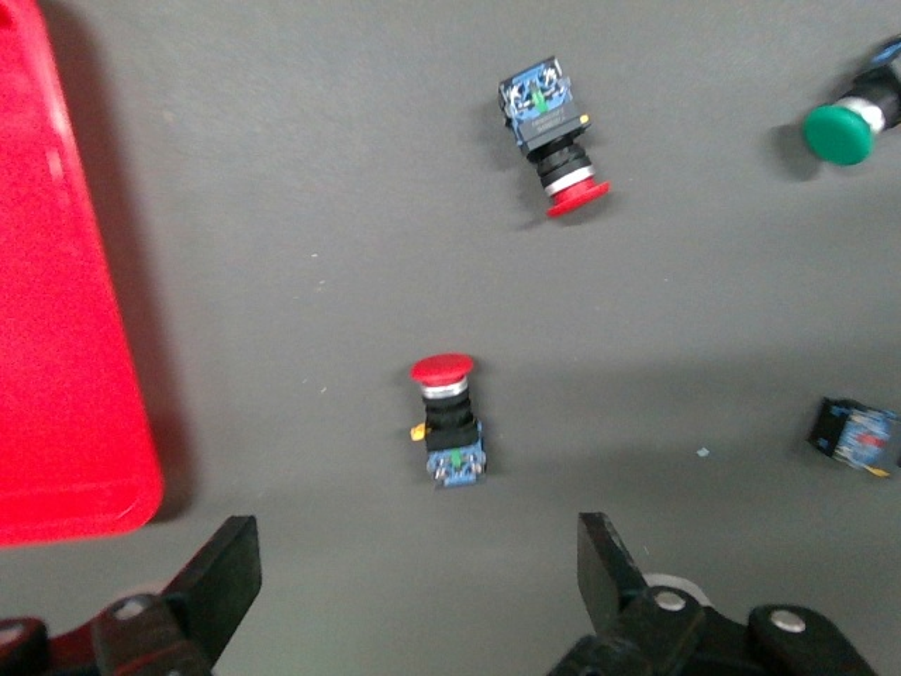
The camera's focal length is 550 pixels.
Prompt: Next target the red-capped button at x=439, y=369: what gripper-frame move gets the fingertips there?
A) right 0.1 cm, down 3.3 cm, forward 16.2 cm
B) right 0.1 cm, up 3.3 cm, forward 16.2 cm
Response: B

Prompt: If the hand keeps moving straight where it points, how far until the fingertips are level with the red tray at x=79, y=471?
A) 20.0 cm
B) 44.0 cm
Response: A

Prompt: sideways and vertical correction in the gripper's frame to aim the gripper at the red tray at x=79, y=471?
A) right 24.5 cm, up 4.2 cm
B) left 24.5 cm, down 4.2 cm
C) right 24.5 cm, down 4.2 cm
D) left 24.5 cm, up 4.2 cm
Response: B

